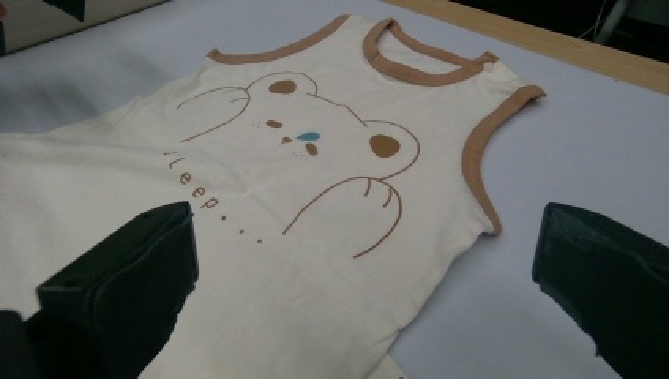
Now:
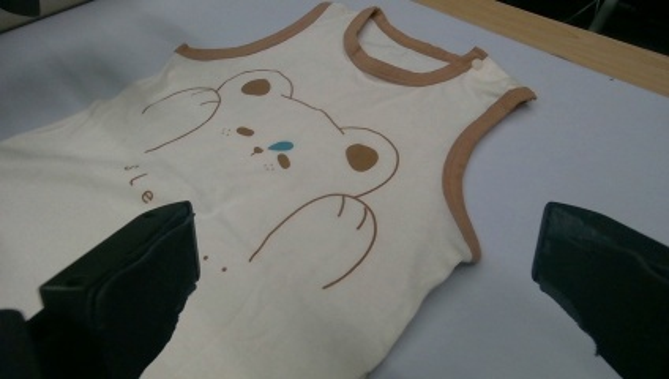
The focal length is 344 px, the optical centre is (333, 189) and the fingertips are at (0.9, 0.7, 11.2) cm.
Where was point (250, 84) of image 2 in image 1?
[277, 84]
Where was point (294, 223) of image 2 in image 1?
[323, 201]
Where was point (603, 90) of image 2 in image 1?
[608, 90]
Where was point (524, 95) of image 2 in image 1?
[534, 92]
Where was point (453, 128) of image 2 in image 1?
[469, 121]
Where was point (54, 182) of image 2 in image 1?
[99, 166]
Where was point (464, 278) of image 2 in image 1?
[486, 248]
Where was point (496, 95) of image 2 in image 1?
[508, 92]
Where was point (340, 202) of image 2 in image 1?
[366, 184]
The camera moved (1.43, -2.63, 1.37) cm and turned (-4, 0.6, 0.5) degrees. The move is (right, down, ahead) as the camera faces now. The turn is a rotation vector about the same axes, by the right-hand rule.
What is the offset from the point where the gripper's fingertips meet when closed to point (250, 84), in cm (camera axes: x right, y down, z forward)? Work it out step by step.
Same point in image 1: (277, 84)
Lens distortion: small
Corrected for the turn = (277, 84) rotated by (4, -0.6, -0.5) degrees = (271, 57)
Disparity in y = 57 − 84 = -27 px
Pixels from centre = 57 − 189 = -132 px
Depth = (focal length × move down − pixels from centre × move ahead) / disparity = (344 × (-2.63) − (-132) × 1.37) / (-27) = (-904.72 − (-180.84)) / (-27) = -723.88 / (-27) = 26.8 cm
Right of the camera = (x − centre x) × depth / focal length = (250 − 333) × 26.8 / 344 = -6.5 cm
Down from the camera = (y − centre y) × depth / focal length = (84 − 189) × 26.8 / 344 = -8.2 cm
From the fingertips = (right, down, depth) − fingertips = (-6.5, -8.2, 26.8) − (0.9, 0.7, 11.2) = (-7.4, -8.9, 15.6) cm
Between the fingers? no
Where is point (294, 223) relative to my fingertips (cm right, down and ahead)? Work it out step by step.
Same point in image 1: (323, 201)
Lens distortion: small
Corrected for the turn = (323, 201) rotated by (4, -0.6, -0.5) degrees = (319, 177)
Disparity in y = 177 − 223 = -46 px
Pixels from centre = 177 − 189 = -12 px
Depth = (focal length × move down − pixels from centre × move ahead) / disparity = (344 × (-2.63) − (-12) × 1.37) / (-46) = (-904.72 − (-16.44)) / (-46) = -888.28 / (-46) = 19.3 cm
Right of the camera = (x − centre x) × depth / focal length = (294 − 333) × 19.3 / 344 = -2.2 cm
Down from the camera = (y − centre y) × depth / focal length = (223 − 189) × 19.3 / 344 = 1.9 cm
From the fingertips = (right, down, depth) − fingertips = (-2.2, 1.9, 19.3) − (0.9, 0.7, 11.2) = (-3.1, 1.2, 8.1) cm
Between the fingers? no
